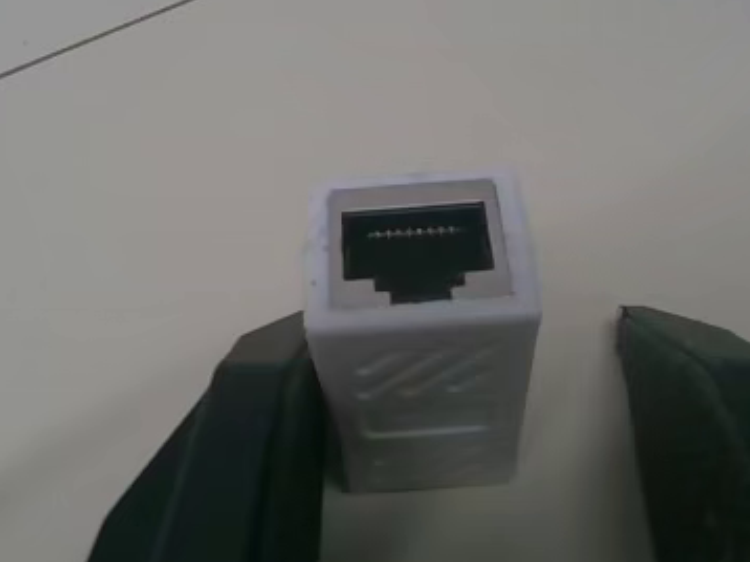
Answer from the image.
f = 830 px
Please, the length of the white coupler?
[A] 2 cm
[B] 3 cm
B
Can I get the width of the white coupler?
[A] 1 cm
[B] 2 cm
B
